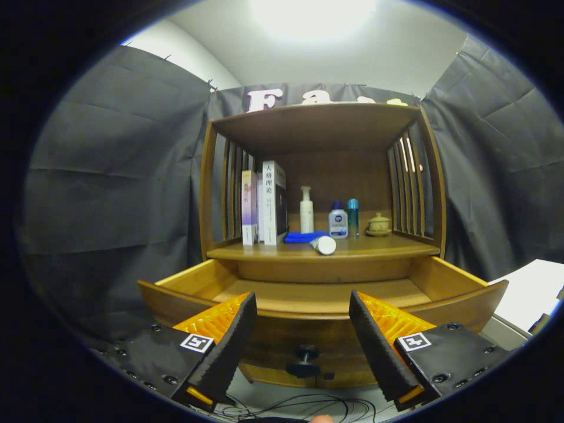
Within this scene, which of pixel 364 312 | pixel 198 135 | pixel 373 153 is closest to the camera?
pixel 364 312

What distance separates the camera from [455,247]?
0.78m

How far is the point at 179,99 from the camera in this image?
38.17 inches

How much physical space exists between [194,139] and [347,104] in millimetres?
1044

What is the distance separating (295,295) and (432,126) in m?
1.77

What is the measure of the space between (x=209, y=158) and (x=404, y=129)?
574 mm

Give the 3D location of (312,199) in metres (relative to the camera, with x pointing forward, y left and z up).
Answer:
(0.732, -0.118, 0.054)

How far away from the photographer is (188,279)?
0.34 m

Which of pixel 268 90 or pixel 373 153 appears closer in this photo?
pixel 373 153

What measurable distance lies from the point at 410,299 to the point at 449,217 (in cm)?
93.5

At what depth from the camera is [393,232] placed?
2.039 feet

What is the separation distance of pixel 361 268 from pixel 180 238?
0.86 metres

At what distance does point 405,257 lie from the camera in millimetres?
330

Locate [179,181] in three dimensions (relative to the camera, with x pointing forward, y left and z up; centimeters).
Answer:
(95.1, 57.2, 19.4)

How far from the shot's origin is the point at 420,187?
0.41 meters

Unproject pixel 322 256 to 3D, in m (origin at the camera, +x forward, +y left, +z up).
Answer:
(0.377, -0.081, -0.105)

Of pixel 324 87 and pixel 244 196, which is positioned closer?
pixel 244 196

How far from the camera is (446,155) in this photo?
36.56 inches

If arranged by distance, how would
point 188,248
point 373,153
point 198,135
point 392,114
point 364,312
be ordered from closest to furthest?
1. point 364,312
2. point 392,114
3. point 373,153
4. point 188,248
5. point 198,135

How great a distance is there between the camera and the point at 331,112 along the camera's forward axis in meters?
0.42

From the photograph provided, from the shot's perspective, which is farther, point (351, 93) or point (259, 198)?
point (351, 93)

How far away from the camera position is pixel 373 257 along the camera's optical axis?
34.7 cm

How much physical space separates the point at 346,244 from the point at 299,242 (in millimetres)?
141
